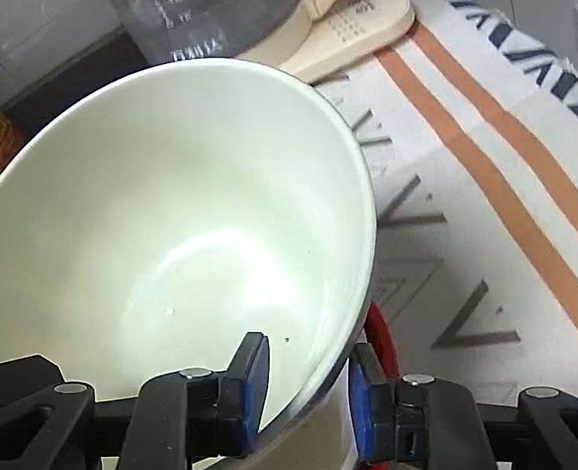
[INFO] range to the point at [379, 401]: 10.0 centimeters
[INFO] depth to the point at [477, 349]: 26.0 centimeters
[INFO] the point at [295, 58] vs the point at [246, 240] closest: the point at [246, 240]
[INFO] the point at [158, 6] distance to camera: 35.5 centimeters
